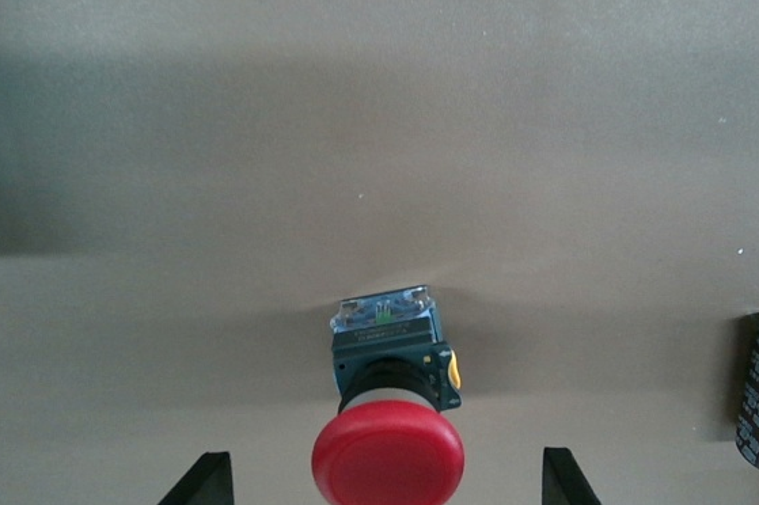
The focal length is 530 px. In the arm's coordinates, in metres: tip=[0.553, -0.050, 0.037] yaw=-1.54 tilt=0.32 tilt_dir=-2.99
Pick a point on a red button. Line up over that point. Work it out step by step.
Red button: pixel (387, 462)
Spot straight below the gripper: (390, 462)
Error right in the image ~ 0.001 m
Error up in the image ~ 0.024 m
Image right, in the arm's axes = (cos(yaw), sin(yaw)) = (cos(-1.54), sin(-1.54)) = (0.031, -1.000)
Image up, in the arm's axes = (-sin(yaw), cos(yaw)) = (1.000, 0.031)
Move = error right * image right + error up * image up = 0.001 * (0.031, -1.000) + 0.024 * (1.000, 0.031) = (0.024, 0.000) m
Goal = tip + move = (0.553, -0.050) + (0.024, 0.000) = (0.577, -0.050) m
Length of the move = sqrt(0.024**2 + 0.000**2) = 0.024 m
Lined up already (within 0.02 m)? 0.024 >= 0.02, so no
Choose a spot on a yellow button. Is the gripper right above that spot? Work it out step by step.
Yellow button: pixel (451, 369)
Spot straight below the gripper: (390, 462)
Error right in the image ~ 0.021 m
Error up in the image ~ 0.024 m
Image right, in the arm's axes = (cos(yaw), sin(yaw)) = (cos(-1.54), sin(-1.54)) = (0.031, -1.000)
Image up, in the arm's axes = (-sin(yaw), cos(yaw)) = (1.000, 0.031)
Move = error right * image right + error up * image up = 0.021 * (0.031, -1.000) + 0.024 * (1.000, 0.031) = (0.025, -0.020) m
Goal = tip + move = (0.553, -0.050) + (0.025, -0.020) = (0.578, -0.070) m
Length of the move = sqrt(0.025**2 + (-0.020)**2) = 0.032 m
Lined up (within 0.02 m)? 0.032 >= 0.02, so no
